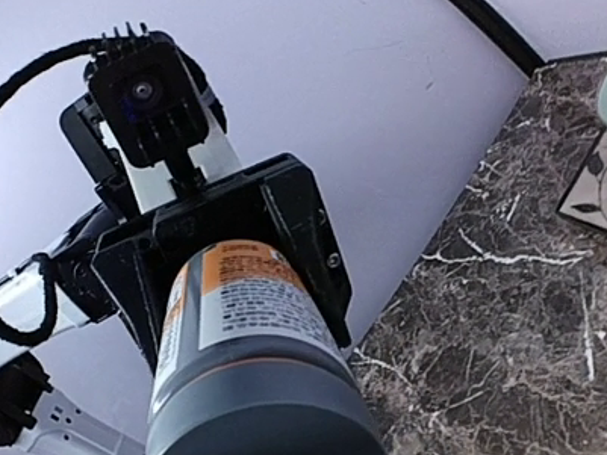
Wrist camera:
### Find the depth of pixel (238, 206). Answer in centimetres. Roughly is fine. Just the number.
21

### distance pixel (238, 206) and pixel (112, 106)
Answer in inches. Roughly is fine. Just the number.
3

